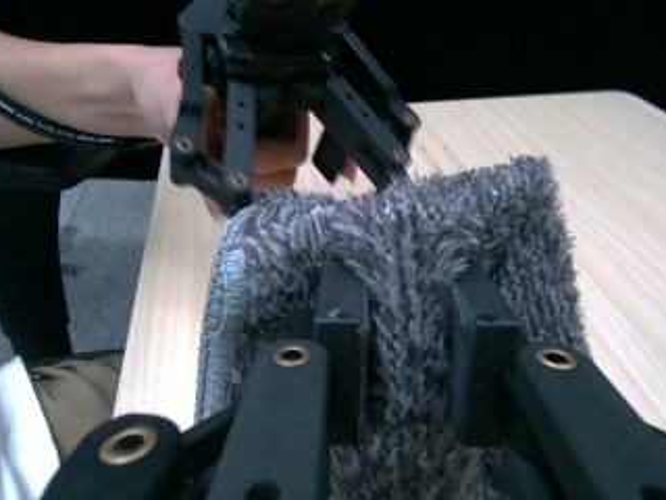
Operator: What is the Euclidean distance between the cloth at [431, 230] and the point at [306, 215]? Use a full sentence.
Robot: A straight line from the cloth at [431, 230] to the point at [306, 215] would be 0.025 metres long.
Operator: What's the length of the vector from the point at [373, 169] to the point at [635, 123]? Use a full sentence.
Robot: The distance of the point at [373, 169] from the point at [635, 123] is about 0.492 metres.
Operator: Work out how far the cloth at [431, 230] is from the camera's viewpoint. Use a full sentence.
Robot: The cloth at [431, 230] sits 0.085 metres from the camera.
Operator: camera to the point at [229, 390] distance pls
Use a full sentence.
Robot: Seen from the camera, the point at [229, 390] lies at a depth of 0.093 metres.
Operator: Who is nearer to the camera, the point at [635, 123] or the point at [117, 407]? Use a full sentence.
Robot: The nearer to the camera, of the point at [635, 123] and the point at [117, 407], is the point at [117, 407].
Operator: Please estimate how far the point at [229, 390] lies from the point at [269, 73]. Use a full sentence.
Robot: From the point at [229, 390] to the point at [269, 73] it is 0.140 metres.
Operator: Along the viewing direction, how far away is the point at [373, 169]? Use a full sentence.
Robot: From where the picture was taken, the point at [373, 169] is about 0.197 metres away.
